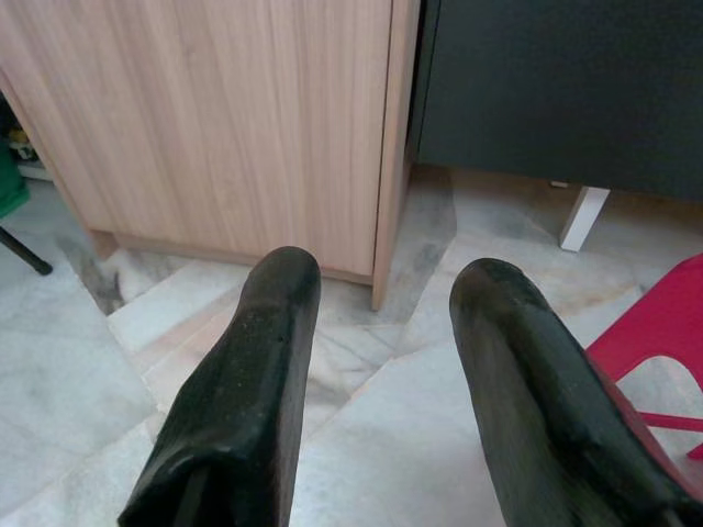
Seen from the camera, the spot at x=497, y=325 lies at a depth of 3.1 inches.
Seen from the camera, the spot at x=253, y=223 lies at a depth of 28.5 inches.
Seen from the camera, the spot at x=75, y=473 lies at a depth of 23.8 inches.
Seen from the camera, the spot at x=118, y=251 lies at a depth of 35.5 inches.
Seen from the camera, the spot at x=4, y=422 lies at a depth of 25.6 inches.
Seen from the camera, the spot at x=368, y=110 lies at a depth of 21.4 inches.
